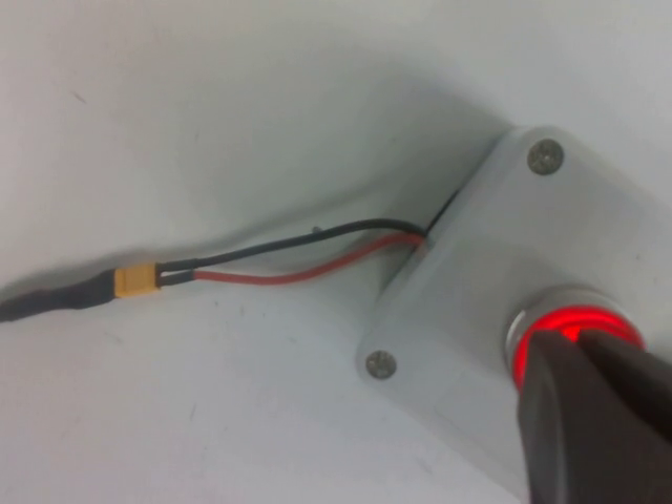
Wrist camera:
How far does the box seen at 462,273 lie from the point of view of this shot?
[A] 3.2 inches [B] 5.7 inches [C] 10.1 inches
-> [B] 5.7 inches
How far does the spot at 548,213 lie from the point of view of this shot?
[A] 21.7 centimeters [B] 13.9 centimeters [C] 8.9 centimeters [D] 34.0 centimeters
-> [B] 13.9 centimeters
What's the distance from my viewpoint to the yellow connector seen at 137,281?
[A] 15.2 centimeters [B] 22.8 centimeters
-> [B] 22.8 centimeters
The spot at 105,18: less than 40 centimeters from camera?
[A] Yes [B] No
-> [A] Yes
